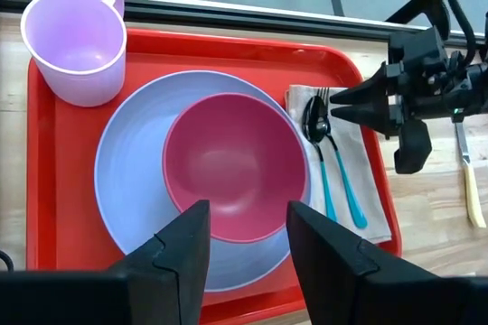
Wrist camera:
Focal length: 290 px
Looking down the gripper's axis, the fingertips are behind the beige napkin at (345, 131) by 0.33 metres.
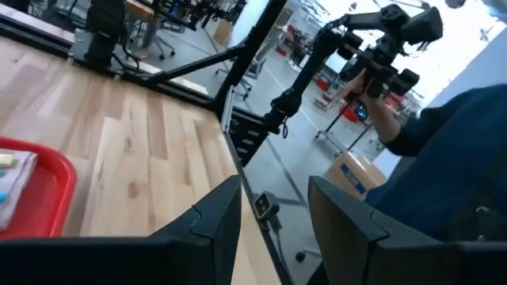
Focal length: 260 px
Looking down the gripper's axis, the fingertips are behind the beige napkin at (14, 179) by 0.20 metres.
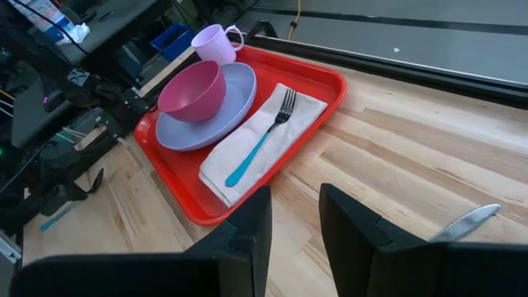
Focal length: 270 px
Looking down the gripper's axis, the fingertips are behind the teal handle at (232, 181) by 0.29 metres.
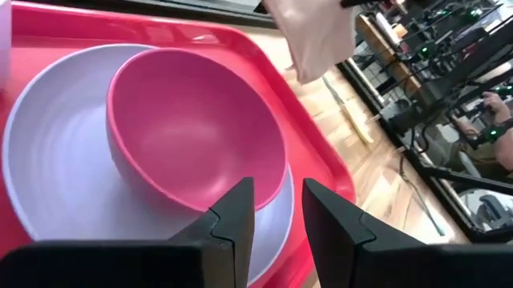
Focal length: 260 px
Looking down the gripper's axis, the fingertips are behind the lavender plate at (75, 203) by 0.07 metres.
